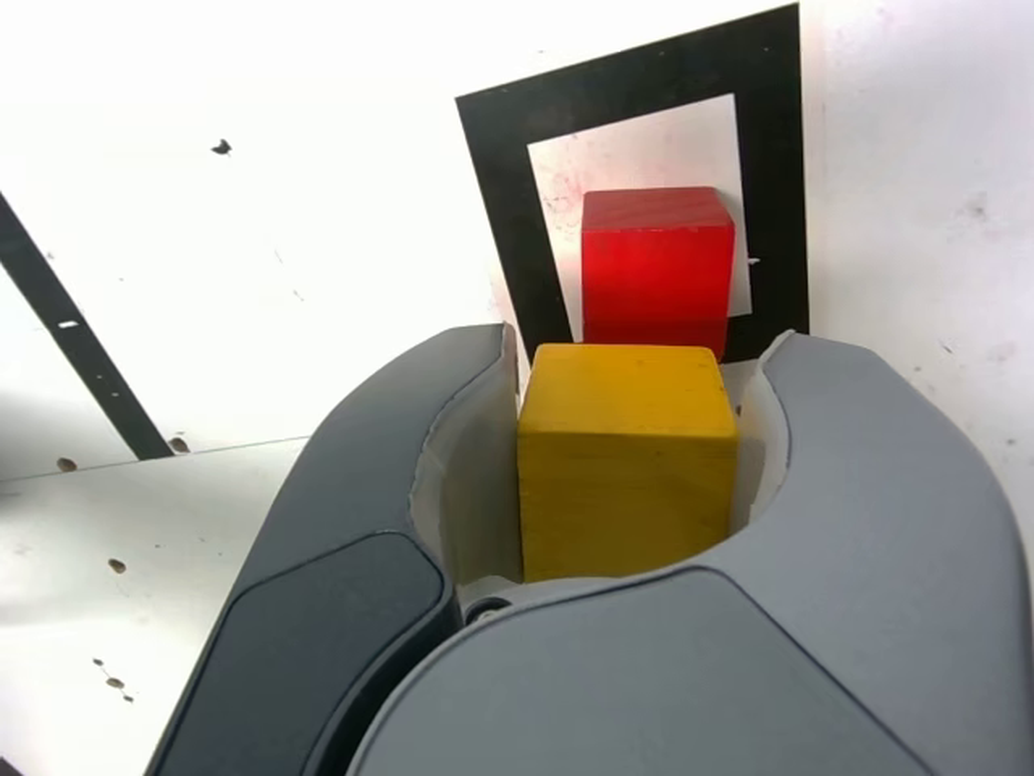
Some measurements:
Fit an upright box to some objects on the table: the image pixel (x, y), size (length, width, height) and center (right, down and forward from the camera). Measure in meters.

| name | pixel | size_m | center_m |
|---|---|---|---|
| red cube | [656, 264] | [0.039, 0.037, 0.040] | [0.040, -0.038, 0.189] |

